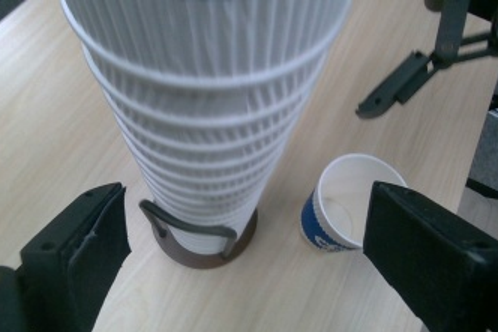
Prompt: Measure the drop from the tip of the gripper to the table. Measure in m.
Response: 0.225 meters.

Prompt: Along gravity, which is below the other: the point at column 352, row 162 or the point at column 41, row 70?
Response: The point at column 41, row 70.

